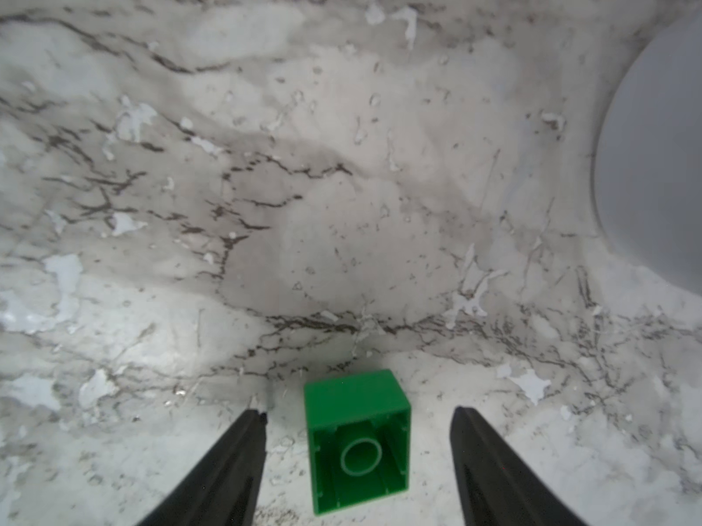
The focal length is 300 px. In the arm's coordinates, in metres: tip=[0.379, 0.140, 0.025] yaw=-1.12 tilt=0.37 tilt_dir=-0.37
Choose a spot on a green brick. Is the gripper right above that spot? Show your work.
Green brick: at (356, 408)
Going straight down, the gripper lands at: (353, 429)
Error right in the picture ≈ 0.000 m
Error up in the picture ≈ 0.009 m
Picture right, in the arm's axes = (cos(yaw), sin(yaw)) = (cos(-1.12), sin(-1.12)) = (0.436, -0.900)
Picture up, in the arm's axes = (-sin(yaw), cos(yaw)) = (0.900, 0.436)
Move = error right × picture right + error up × picture up = 0.000 × (0.436, -0.900) + 0.009 × (0.900, 0.436) = (0.008, 0.004) m
Goal = tip + move = (0.379, 0.140) + (0.008, 0.004) = (0.387, 0.144) m
Distance to move = √(0.008² + 0.004²) = 0.009 m
Lined up (within 0.02 m)? 0.009 < 0.02, so yes
